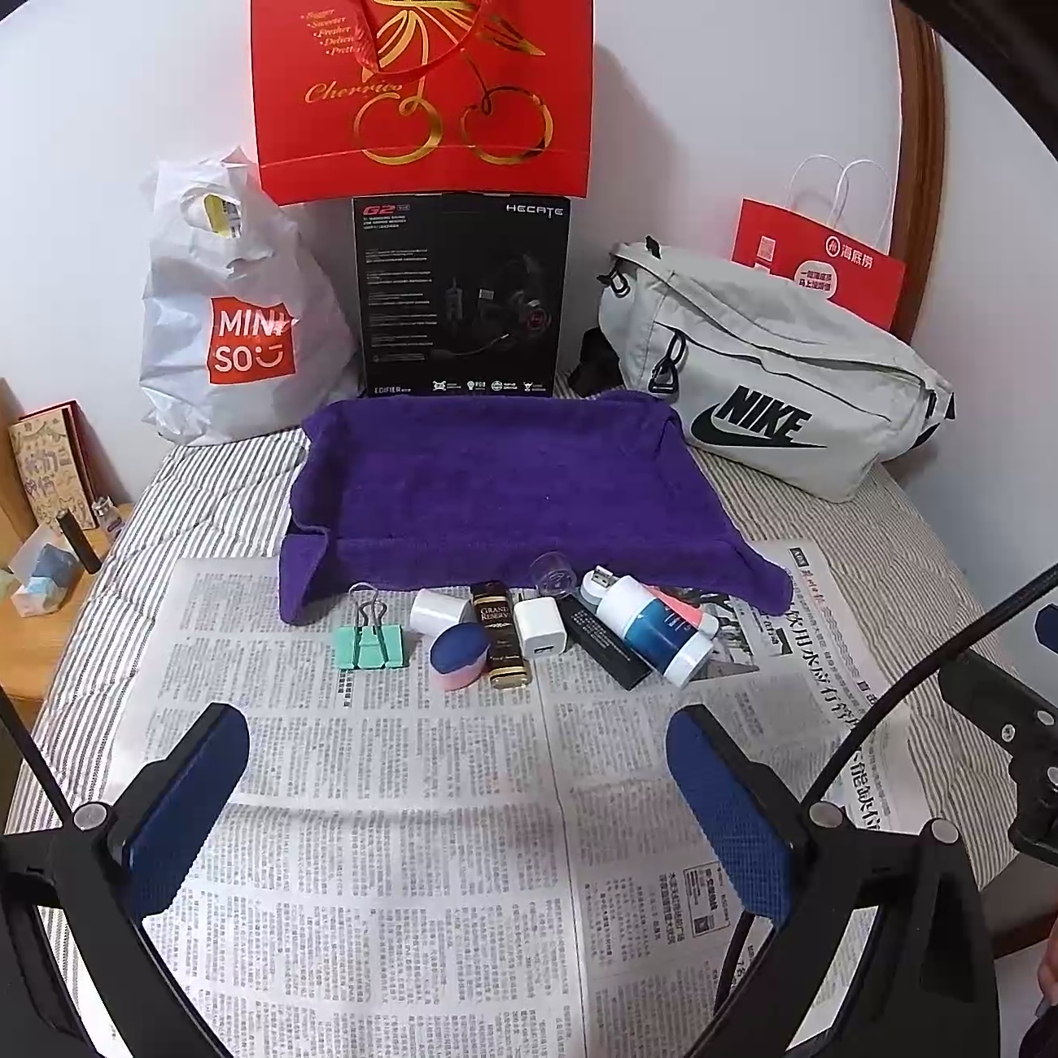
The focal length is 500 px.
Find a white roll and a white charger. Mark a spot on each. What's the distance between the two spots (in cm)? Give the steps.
White roll: at (437, 609), depth ≈ 30.2 cm
White charger: at (541, 629), depth ≈ 29.3 cm
Offset across the image ≈ 6.3 cm
Depth offset = 30.2 - 29.3 = 0.9 cm
Total distance = √(offset across the image² + depth offset²) = √(6.3² + 0.9²) = 6.4 cm
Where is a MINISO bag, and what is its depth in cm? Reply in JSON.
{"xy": [232, 326], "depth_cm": 38.7}
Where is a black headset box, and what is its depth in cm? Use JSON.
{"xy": [464, 298], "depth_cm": 45.1}
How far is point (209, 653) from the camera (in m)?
0.304
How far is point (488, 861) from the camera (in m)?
0.216
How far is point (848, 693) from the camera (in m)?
0.267
